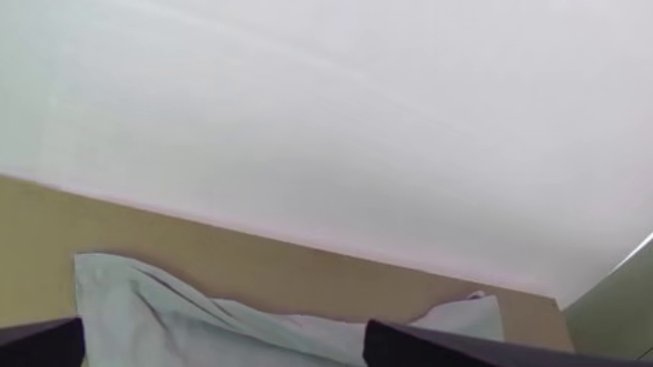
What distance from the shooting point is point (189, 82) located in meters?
0.450

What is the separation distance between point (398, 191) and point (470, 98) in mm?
161

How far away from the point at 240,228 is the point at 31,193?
0.858ft

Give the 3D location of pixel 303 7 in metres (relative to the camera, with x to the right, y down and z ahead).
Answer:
(-0.017, -0.163, 0.423)

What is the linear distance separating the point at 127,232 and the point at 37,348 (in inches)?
17.96

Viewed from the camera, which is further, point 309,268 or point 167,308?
point 309,268

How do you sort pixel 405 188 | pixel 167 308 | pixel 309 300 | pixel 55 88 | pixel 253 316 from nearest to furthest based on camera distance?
pixel 55 88
pixel 167 308
pixel 253 316
pixel 309 300
pixel 405 188

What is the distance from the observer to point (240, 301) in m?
0.521

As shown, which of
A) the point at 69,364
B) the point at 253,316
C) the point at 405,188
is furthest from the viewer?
the point at 405,188

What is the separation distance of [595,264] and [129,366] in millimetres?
1050

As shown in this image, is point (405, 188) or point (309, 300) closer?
point (309, 300)

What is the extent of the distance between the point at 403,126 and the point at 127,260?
34.7 centimetres

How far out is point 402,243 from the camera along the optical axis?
0.714 meters

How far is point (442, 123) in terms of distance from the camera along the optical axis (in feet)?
1.867

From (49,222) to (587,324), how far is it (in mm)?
1327

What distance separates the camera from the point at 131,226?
503 millimetres

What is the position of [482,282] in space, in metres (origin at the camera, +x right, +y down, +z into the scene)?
(0.293, 0.175, 0.836)

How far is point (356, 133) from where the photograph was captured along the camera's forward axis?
54.9 cm

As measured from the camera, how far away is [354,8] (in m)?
0.436

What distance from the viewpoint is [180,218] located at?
55.1cm

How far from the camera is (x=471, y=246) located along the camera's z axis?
78.0 centimetres

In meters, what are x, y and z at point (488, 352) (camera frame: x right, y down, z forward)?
(0.028, 0.027, 0.073)
